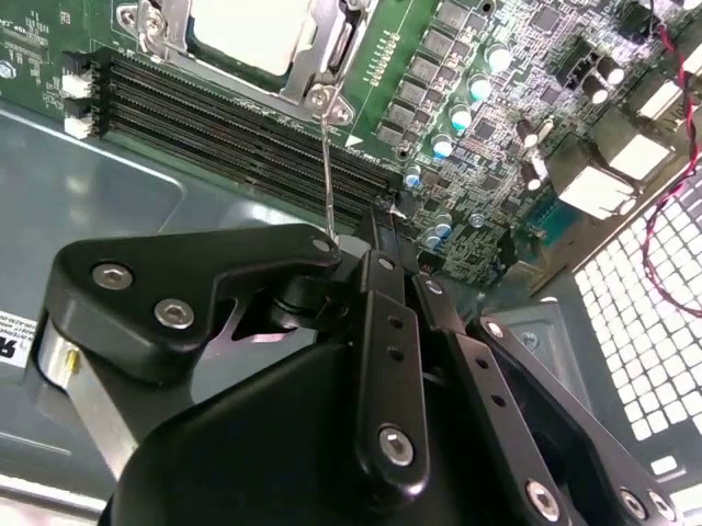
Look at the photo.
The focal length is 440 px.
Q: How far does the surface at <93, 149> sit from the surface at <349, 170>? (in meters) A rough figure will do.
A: 0.12
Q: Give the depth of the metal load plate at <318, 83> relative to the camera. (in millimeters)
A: 178
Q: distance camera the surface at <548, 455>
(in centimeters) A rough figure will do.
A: 9
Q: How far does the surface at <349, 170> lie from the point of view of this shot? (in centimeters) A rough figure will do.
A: 21
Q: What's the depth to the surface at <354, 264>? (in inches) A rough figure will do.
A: 5
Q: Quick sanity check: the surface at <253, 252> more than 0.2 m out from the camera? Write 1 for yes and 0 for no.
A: 0
